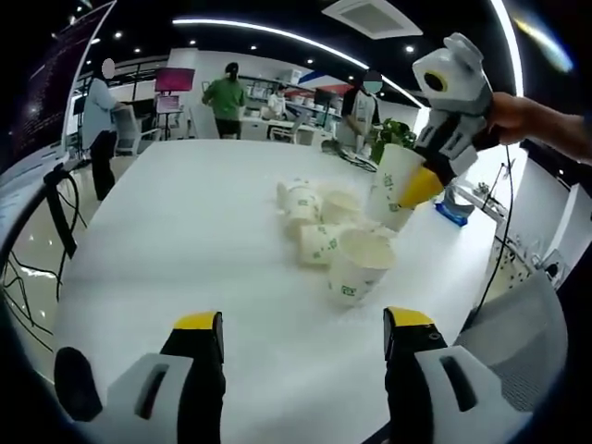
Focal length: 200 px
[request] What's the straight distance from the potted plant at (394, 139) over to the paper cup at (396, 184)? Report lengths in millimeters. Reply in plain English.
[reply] Straight-line distance, the potted plant at (394, 139) to the paper cup at (396, 184): 697 millimeters.
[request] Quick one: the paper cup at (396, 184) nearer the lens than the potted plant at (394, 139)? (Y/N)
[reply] Y
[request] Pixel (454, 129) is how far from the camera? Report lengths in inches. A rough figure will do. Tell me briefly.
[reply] Pixel (454, 129) lies at roughly 6 inches from the camera.
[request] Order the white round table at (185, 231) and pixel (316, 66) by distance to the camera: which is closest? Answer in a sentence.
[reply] In the depth comparison of the white round table at (185, 231) and pixel (316, 66), the closer one is the white round table at (185, 231).
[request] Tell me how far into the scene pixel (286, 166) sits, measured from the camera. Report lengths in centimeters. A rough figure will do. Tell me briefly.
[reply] The depth of pixel (286, 166) is 72 centimeters.
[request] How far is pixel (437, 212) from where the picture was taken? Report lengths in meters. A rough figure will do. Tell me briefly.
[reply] The distance between the lens and pixel (437, 212) is 0.70 meters.
